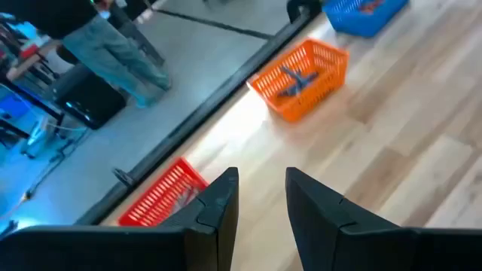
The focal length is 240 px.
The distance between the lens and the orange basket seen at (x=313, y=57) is 480 mm.
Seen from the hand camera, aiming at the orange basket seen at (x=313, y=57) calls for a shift up.
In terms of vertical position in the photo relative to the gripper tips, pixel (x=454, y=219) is further down.
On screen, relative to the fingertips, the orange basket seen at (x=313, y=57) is higher.
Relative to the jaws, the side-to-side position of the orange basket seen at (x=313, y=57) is 129 mm right.
